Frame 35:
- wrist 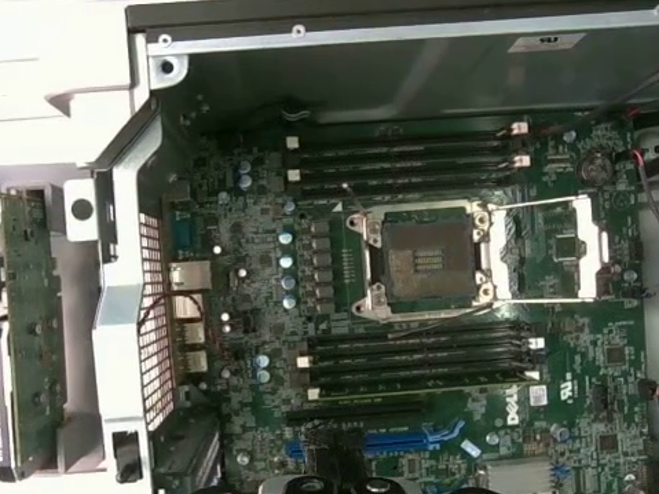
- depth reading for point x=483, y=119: 36.0 centimetres
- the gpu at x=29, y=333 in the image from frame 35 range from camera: 29.3 centimetres
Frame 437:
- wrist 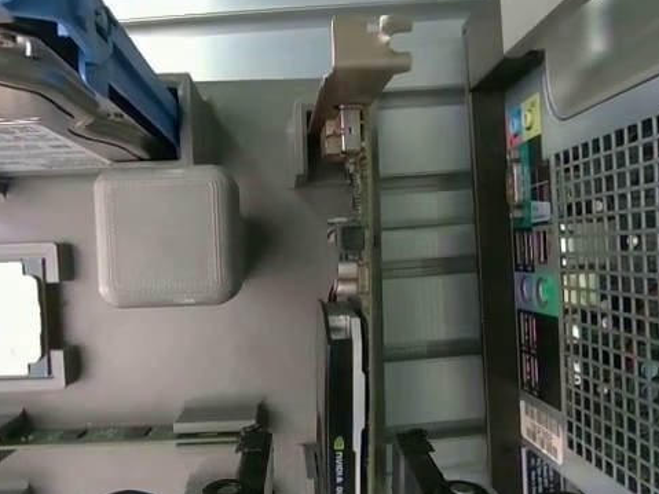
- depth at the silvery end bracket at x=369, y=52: 13.3 centimetres
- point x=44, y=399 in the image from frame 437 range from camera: 24.0 centimetres
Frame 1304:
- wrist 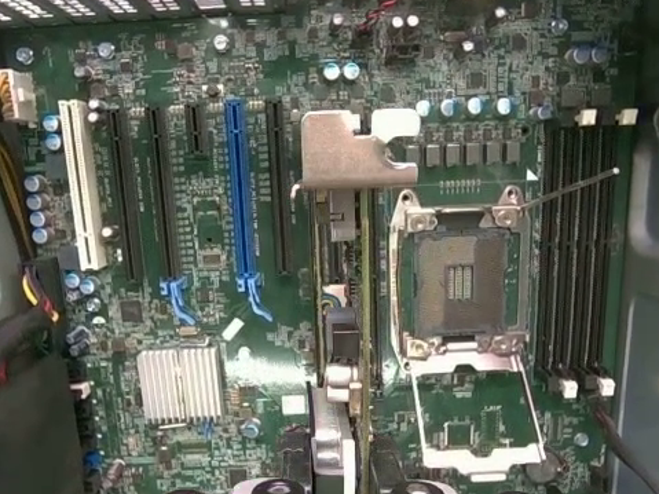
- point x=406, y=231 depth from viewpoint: 29.3 centimetres
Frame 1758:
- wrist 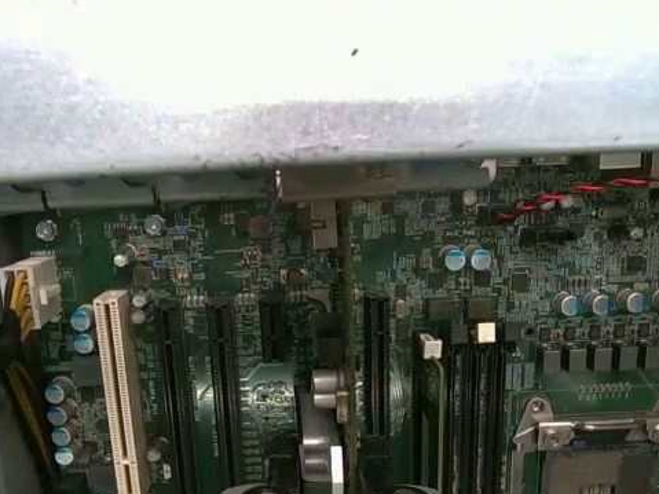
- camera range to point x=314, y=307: 21.4 centimetres
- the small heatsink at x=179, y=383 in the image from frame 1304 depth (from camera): 29.6 centimetres
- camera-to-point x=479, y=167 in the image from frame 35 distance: 35.9 centimetres
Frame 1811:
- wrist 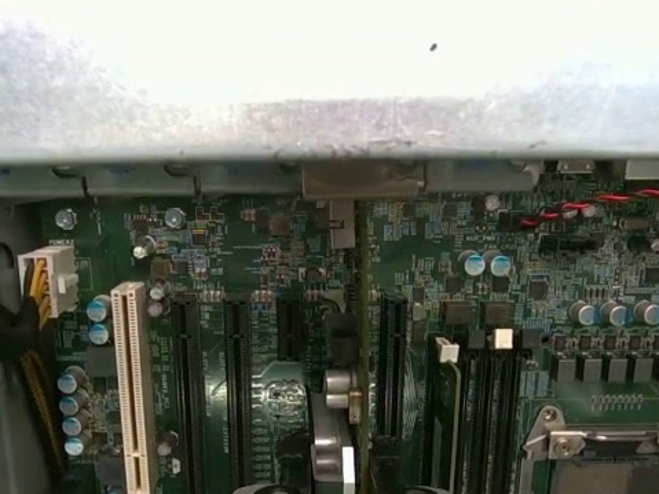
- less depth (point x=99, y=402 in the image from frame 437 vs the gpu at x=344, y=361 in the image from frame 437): the gpu at x=344, y=361 in the image from frame 437
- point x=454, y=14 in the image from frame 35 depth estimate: 21.3 centimetres
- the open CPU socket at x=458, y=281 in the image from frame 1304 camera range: 30.0 centimetres
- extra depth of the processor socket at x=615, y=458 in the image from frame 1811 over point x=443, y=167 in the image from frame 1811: 12.8 centimetres
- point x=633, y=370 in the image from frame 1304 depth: 30.0 centimetres
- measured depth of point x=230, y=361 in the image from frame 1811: 21.2 centimetres
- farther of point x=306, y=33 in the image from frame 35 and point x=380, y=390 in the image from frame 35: point x=380, y=390 in the image from frame 35
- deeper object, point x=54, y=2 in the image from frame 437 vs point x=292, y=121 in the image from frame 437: point x=292, y=121 in the image from frame 437
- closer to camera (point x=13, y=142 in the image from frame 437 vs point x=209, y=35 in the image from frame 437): point x=13, y=142 in the image from frame 437
